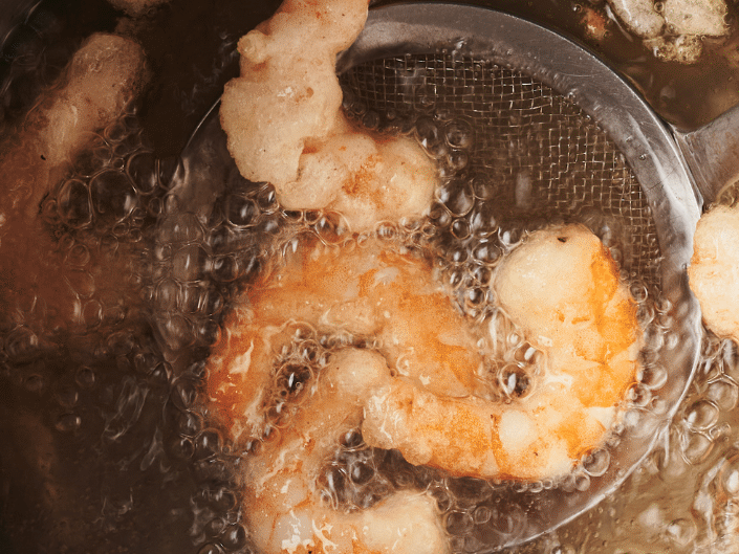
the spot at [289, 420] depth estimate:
24.9 centimetres
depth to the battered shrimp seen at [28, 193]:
23.9 centimetres
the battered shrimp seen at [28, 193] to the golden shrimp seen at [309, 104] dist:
6.2 centimetres
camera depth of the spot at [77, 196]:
24.5 centimetres
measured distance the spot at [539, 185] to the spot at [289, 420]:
7.6 centimetres
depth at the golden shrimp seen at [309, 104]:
23.3 centimetres
